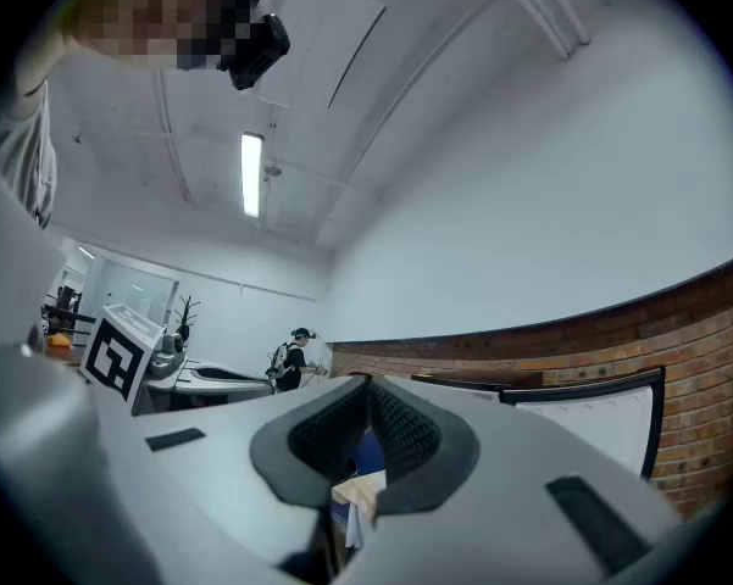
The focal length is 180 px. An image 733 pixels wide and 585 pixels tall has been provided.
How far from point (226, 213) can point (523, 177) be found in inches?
149.67

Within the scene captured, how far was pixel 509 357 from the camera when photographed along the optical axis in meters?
0.713

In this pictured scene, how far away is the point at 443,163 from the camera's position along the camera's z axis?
3.731 feet

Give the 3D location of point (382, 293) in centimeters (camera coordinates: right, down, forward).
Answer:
(13.7, 0.6, 159.1)

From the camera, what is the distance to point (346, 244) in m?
2.796

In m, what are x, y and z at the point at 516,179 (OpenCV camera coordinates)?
(0.725, -0.540, 0.652)

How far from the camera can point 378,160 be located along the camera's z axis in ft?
5.244

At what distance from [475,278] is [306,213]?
2.553 meters

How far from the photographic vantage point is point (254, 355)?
2484 mm

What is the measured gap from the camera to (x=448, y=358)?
1031mm

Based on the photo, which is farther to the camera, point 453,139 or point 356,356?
point 356,356

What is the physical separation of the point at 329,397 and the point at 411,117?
189.8 cm

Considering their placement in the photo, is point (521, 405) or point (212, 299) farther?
point (212, 299)

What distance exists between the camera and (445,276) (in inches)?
39.41

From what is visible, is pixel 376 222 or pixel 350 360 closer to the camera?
pixel 376 222

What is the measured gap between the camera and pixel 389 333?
4.568 ft

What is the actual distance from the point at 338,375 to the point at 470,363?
2.003m

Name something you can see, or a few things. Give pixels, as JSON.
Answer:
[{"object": "open door", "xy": [590, 423]}]
